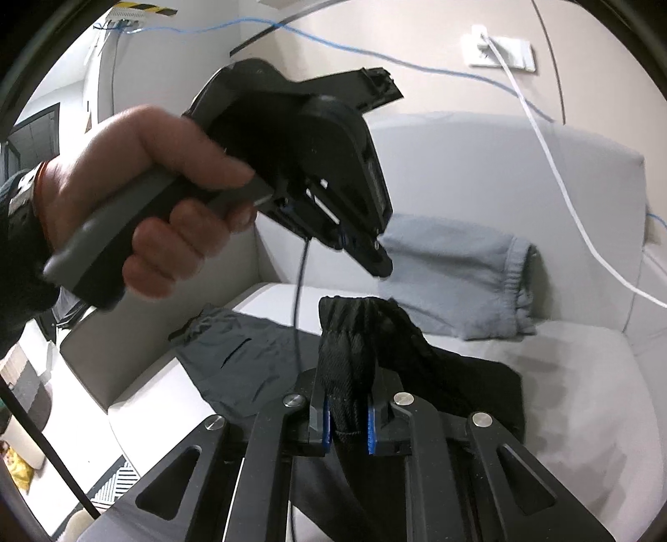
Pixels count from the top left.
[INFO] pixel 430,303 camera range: 479mm
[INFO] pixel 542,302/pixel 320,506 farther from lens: pixel 542,302
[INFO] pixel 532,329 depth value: 400mm
